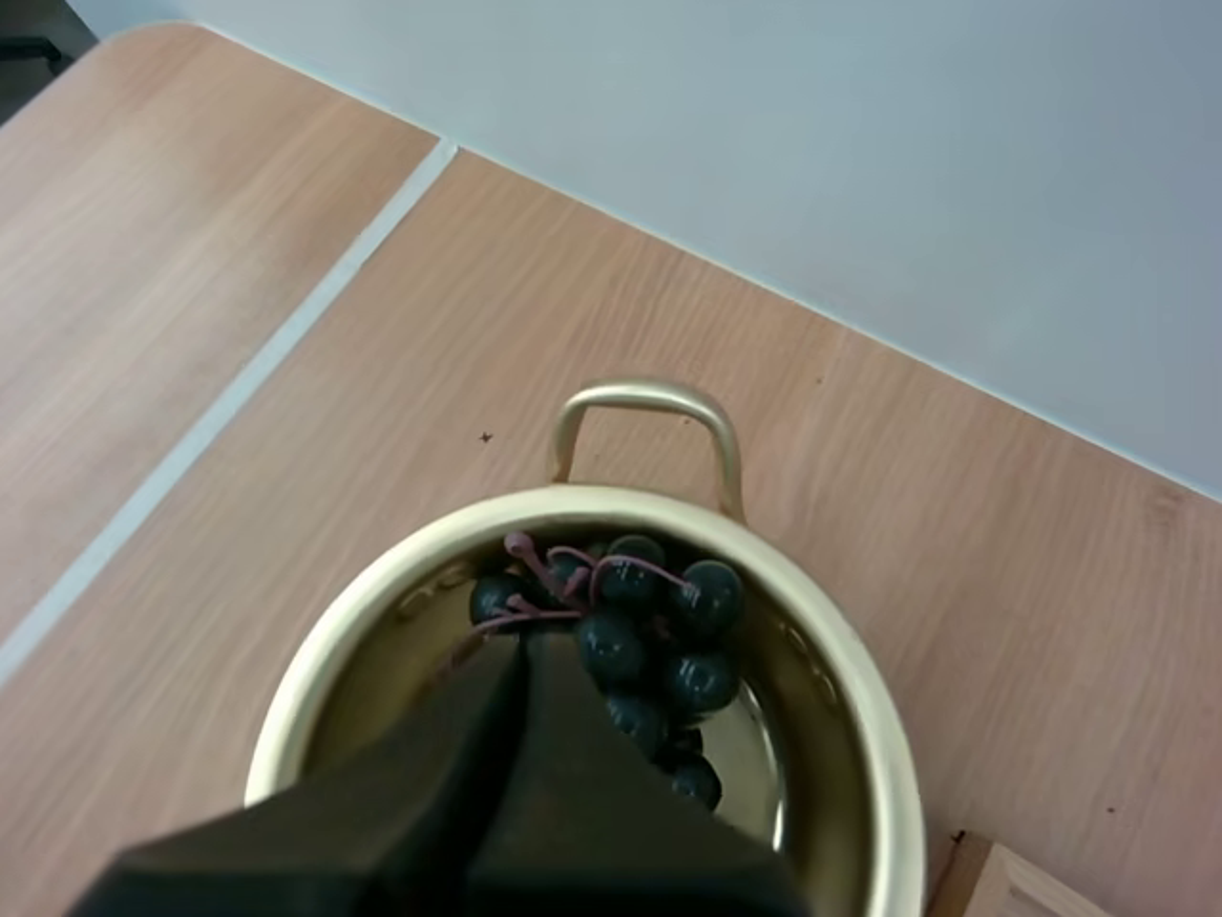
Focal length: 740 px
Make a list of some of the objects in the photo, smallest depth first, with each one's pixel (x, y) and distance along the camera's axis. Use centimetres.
dark grape bunch: [650, 635]; 20.0 cm
gold metal pot: [812, 757]; 20.8 cm

